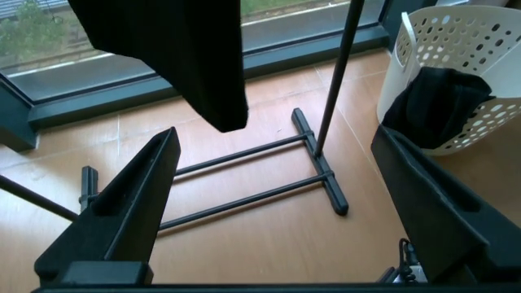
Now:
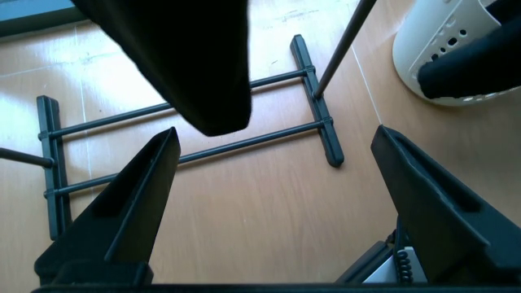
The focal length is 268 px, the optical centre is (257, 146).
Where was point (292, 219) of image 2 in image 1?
[306, 267]
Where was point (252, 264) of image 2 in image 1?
out of view
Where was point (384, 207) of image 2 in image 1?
[394, 251]
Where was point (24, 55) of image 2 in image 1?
[75, 137]
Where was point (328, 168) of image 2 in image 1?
[335, 217]
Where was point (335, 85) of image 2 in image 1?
[333, 146]
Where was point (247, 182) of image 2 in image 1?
[262, 234]
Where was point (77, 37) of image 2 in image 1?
[119, 122]
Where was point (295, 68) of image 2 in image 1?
[296, 134]
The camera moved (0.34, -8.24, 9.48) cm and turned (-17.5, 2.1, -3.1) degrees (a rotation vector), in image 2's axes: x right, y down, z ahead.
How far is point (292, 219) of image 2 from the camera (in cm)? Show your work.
In image 1: (306, 267)
Lens distortion: small
Corrected for the turn = (306, 267) rotated by (17.5, -2.1, 3.1) degrees = (288, 180)
Shift in y = 180 - 219 = -39 px
Pixels from centre = 180 - 146 = 34 px
Depth = (focal length * move down - pixels from centre * move ahead) / shift = (268 * (-8.24) - 34 * 9.48) / (-39) = (-2208.32 - 322.32) / (-39) = -2530.64 / (-39) = 64.9 cm
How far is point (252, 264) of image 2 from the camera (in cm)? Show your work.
In image 1: out of view, so can't triangulate
Depth by eye ≈ 63.5 cm
